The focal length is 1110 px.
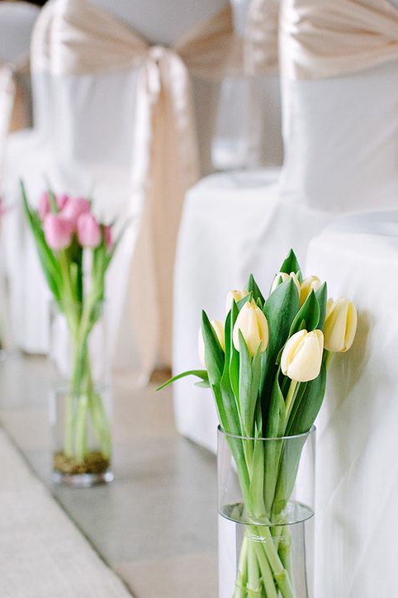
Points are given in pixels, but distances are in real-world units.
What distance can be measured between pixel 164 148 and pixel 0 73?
1.84 m

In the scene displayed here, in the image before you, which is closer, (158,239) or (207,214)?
(207,214)

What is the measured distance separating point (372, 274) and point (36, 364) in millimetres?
2181

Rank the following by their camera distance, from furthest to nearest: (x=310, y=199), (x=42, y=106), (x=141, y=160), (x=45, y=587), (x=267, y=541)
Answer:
(x=42, y=106) > (x=141, y=160) > (x=310, y=199) > (x=45, y=587) > (x=267, y=541)

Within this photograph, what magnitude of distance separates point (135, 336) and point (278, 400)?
76.1 inches

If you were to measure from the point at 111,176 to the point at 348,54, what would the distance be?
4.24ft

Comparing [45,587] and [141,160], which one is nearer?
[45,587]

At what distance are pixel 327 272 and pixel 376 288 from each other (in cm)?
14

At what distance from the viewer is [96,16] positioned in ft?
10.2

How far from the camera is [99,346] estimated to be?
2371 mm

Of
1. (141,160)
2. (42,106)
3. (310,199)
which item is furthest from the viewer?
(42,106)

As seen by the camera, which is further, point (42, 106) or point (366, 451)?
point (42, 106)

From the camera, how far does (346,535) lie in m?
1.45

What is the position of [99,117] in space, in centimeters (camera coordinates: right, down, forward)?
(-30, -54, 331)

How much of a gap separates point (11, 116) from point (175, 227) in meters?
1.67

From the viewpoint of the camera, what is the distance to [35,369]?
11.1 ft

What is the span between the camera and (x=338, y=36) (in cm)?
215

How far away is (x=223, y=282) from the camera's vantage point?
2485 mm

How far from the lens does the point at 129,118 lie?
11.0 ft

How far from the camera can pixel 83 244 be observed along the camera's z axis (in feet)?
7.29

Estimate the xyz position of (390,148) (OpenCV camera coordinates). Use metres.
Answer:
(0.39, -0.31, 2.28)

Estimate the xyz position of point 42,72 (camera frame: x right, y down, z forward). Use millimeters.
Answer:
(-531, -768, 3779)

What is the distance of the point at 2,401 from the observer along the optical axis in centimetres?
303
